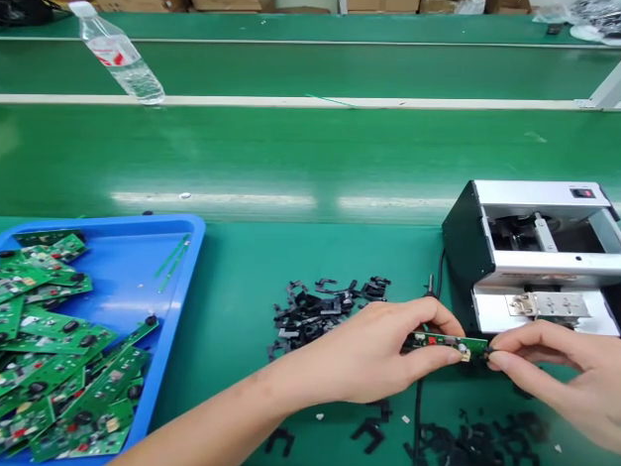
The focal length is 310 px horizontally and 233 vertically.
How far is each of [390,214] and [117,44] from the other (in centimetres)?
66.5

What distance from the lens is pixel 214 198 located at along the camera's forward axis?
20.76 inches

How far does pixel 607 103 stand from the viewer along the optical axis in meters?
0.54

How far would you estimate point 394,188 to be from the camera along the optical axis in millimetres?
489

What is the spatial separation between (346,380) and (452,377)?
17.5 cm

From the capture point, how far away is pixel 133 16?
1.28 metres

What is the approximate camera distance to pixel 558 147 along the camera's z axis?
507 millimetres

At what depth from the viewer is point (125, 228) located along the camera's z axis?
1.598 ft

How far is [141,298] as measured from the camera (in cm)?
43.2

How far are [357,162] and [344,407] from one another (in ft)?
1.49

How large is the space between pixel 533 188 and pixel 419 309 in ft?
0.63

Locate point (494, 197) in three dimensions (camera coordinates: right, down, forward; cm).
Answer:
(17.9, -4.5, 27.4)

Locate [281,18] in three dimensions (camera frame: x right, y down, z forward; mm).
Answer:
(-105, -1017, 1038)

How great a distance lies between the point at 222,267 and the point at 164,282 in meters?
0.07

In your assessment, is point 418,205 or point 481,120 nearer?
point 418,205

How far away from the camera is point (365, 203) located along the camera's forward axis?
475mm

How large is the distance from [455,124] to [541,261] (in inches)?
19.14

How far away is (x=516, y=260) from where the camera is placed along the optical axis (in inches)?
9.41

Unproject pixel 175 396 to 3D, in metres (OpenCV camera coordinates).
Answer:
(-0.131, 0.217, 0.367)
